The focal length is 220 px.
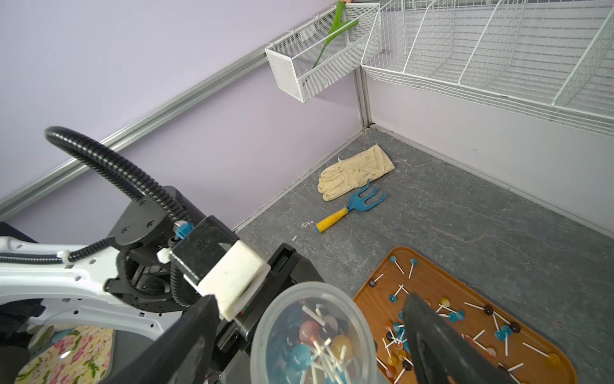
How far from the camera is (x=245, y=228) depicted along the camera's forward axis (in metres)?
0.72

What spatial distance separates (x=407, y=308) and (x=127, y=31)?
0.63 meters

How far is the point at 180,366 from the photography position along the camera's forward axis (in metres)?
0.07

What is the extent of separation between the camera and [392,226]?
0.56 metres

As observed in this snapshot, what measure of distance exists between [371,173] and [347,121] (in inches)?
9.77

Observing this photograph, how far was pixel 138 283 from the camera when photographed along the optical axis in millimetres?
218

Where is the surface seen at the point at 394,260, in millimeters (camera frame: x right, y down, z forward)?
(200, 158, 499)

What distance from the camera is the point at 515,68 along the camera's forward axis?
39.6cm

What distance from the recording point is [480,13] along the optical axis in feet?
1.30

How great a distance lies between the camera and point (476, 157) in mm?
578

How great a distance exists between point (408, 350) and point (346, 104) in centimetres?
69.3

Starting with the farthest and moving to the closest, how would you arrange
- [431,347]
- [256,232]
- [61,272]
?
[256,232] → [61,272] → [431,347]

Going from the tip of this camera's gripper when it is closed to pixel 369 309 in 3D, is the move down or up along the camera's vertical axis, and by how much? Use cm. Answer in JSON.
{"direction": "down", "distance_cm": 19.2}

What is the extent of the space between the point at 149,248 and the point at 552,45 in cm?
61.1

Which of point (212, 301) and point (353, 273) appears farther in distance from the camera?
point (353, 273)

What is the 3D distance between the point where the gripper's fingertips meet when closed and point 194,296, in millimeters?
138

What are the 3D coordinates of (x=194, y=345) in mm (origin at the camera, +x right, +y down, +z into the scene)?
(-42, 54, 79)

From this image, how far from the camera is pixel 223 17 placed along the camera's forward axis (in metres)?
0.50

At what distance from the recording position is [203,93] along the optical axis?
0.53 meters

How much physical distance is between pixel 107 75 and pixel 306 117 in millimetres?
500

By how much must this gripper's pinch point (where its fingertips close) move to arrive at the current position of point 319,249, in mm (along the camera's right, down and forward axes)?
(30, 109, 492)

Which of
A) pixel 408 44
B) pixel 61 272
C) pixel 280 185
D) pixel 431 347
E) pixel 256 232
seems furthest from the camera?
pixel 280 185

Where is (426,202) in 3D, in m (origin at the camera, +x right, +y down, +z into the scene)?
(0.314, 0.038, 0.574)

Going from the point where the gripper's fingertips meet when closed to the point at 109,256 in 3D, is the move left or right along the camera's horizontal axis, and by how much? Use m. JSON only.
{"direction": "left", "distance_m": 0.231}

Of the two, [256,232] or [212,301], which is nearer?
[212,301]

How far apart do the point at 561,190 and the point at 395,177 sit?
339 mm

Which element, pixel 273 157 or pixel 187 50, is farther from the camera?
pixel 273 157
